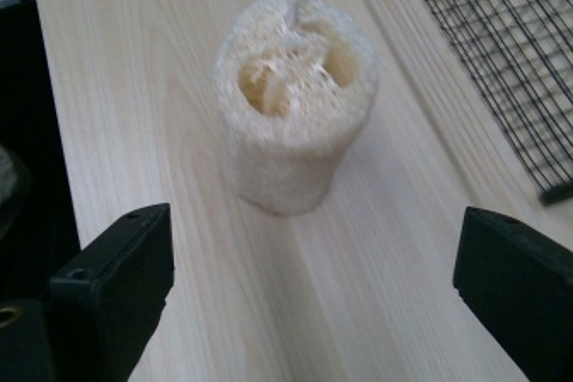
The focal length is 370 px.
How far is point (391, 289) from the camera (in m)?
0.187
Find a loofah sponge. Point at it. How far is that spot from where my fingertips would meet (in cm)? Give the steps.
Where the fingertips would meet: pixel (306, 217), depth ~ 11.2 cm
Loofah sponge: pixel (297, 74), depth ~ 13.9 cm
Forward = object depth - fingertip depth = 13.9 - 11.2 = 2.7 cm
Right of the fingertips ~ -0.1 cm
Down from the fingertips ~ -5.2 cm
Straight-line distance = sqrt(forward**2 + right**2 + down**2) = sqrt(2.7**2 + (-0.1)**2 + (-5.2)**2) = 5.9 cm
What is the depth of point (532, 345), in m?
0.072
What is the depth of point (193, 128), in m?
0.214
